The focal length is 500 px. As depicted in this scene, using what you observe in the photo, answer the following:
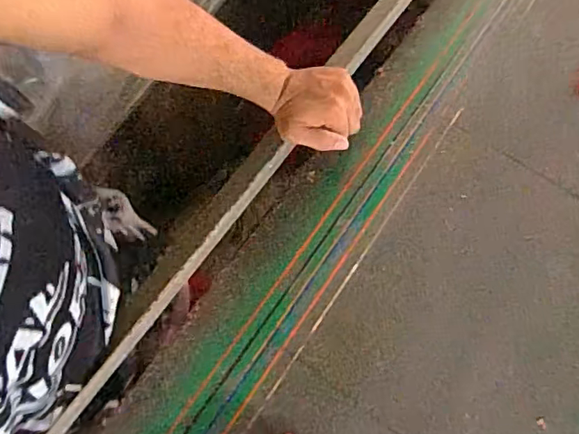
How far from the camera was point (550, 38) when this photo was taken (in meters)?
0.678

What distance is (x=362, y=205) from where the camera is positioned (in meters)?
0.598

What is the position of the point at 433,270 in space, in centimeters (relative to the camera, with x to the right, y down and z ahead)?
(16.6, 6.2, 56.8)

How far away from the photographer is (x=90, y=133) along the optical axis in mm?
752

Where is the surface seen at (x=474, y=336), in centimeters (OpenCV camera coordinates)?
(20.4, 13.1, 53.7)

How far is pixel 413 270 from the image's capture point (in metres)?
0.569

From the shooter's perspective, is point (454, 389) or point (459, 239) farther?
point (459, 239)

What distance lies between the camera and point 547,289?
0.545 metres

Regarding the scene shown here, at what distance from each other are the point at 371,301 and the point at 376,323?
24 mm

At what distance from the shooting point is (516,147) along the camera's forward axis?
2.012 feet

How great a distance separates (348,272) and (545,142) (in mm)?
308

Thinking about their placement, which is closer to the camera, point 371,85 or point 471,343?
point 471,343

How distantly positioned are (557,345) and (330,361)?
0.811 ft

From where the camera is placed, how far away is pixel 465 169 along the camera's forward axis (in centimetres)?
60.8

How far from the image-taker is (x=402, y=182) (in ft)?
1.994

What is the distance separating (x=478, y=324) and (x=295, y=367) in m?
0.206

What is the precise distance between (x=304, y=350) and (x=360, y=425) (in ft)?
0.309

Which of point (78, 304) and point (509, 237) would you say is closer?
point (78, 304)

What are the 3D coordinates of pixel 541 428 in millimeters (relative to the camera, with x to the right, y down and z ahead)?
(259, 217, 498)

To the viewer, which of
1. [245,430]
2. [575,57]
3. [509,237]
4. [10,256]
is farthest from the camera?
[575,57]

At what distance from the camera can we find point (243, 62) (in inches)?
21.04

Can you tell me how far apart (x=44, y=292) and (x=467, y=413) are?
0.410 m

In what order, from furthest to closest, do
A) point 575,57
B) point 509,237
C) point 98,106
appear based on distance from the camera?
point 98,106, point 575,57, point 509,237
